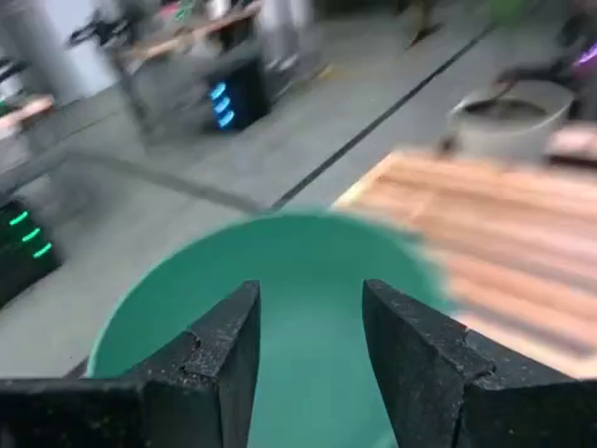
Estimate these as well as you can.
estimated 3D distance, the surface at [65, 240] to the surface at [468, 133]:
2.84m
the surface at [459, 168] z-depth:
0.43m
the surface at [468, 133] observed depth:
0.57m
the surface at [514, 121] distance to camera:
0.56m
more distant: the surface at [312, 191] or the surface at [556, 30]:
The surface at [556, 30]
